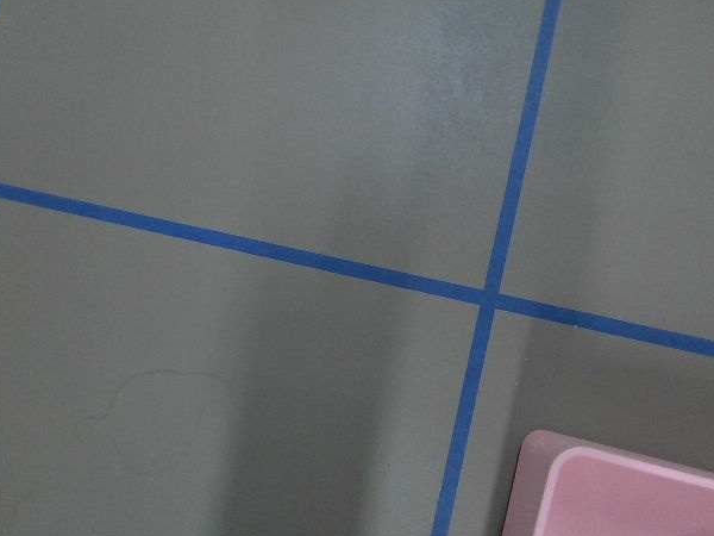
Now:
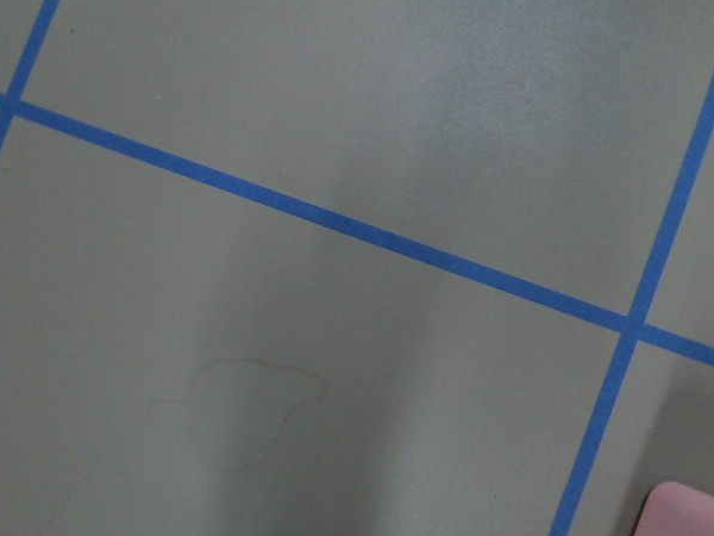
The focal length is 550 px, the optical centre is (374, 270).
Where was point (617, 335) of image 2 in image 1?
[477, 307]
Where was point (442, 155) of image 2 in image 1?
[309, 172]
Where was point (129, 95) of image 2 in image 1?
[37, 155]
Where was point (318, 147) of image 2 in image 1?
[203, 178]
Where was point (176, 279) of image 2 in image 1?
[91, 308]
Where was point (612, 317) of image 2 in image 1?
[471, 292]
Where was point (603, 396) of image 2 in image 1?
[472, 362]
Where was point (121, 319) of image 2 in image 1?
[46, 350]
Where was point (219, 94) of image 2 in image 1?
[114, 144]
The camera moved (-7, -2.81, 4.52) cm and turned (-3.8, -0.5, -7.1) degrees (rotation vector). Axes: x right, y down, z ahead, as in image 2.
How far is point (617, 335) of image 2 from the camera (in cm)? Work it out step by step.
Same point in image 1: (477, 307)
Lens distortion: small
Without the rotation = (477, 307) rotated by (3.8, 0.5, 7.1) degrees = (479, 283)
Disparity in x = 479 - 617 = -138 px
Pixels from centre = 479 - 374 = 105 px
Depth = (focal length * move right - pixels from centre * move ahead) / disparity = (550 * (-7) - 105 * 4.52) / (-138) = (-3850 - 474.6) / (-138) = -4324.6 / (-138) = 31.3 cm
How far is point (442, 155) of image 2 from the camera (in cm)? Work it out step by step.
Same point in image 1: (309, 172)
Lens distortion: small
Without the rotation = (309, 172) rotated by (3.8, 0.5, 7.1) degrees = (328, 127)
Disparity in x = 328 - 442 = -114 px
Pixels from centre = 328 - 374 = -46 px
Depth = (focal length * move right - pixels from centre * move ahead) / disparity = (550 * (-7) - (-46) * 4.52) / (-114) = (-3850 - (-207.92)) / (-114) = -3642.08 / (-114) = 31.9 cm
